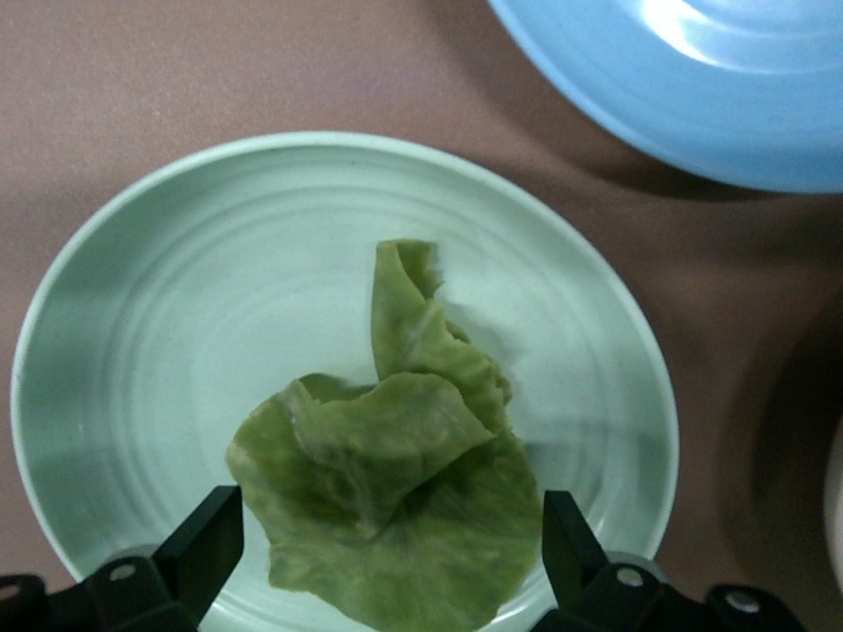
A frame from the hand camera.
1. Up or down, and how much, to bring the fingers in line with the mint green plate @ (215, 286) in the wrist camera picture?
up 7.4 cm
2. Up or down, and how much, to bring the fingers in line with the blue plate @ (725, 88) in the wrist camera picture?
up 12.4 cm
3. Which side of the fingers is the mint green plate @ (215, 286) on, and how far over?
left 5.4 cm
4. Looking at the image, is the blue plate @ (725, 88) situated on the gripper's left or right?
right
